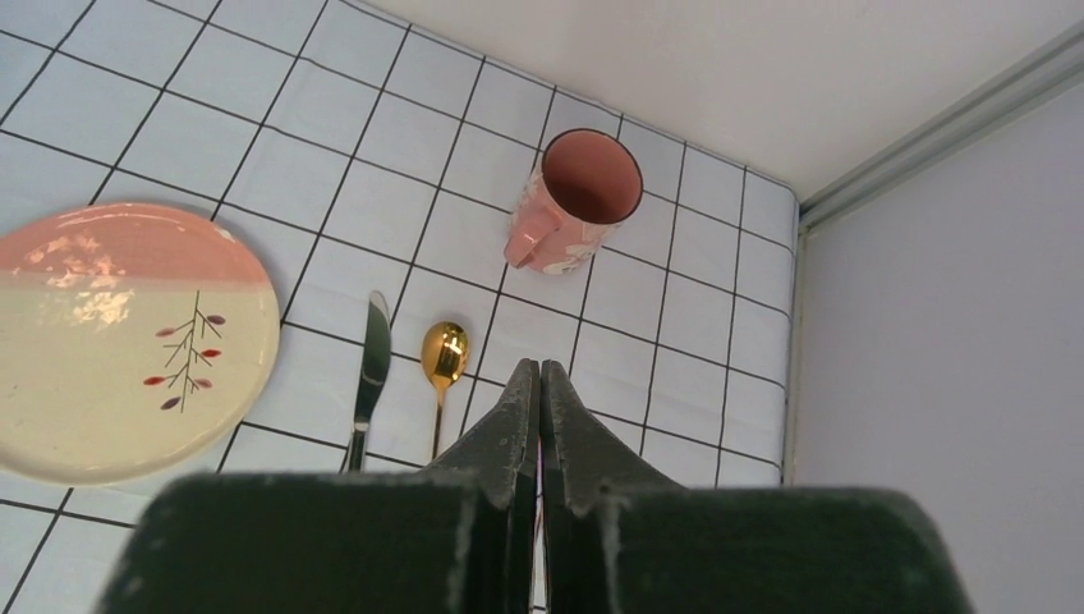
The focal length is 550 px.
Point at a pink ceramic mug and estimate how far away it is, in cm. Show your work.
Position in the image: (584, 186)
Edges: (538, 270), (613, 139)
Size in the image = sqrt((613 - 538)^2 + (270 - 139)^2) = 151 px
True size ≈ 13.1 cm
Depth = focal length * true size / size in the image = 550 * 13.1 / 151 = 47.7 cm
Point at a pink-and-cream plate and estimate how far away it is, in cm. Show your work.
Position in the image: (141, 306)
Edges: (139, 204), (139, 476)
Size in the image = 476 - 204 = 272 px
True size ≈ 20.5 cm
Depth = focal length * true size / size in the image = 550 * 20.5 / 272 = 41.5 cm
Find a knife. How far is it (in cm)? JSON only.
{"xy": [377, 329], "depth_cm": 46.3}
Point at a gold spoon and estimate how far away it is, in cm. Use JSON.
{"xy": [445, 344], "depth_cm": 45.1}
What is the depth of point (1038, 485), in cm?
37.9
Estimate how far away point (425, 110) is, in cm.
54.3
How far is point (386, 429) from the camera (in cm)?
44.2
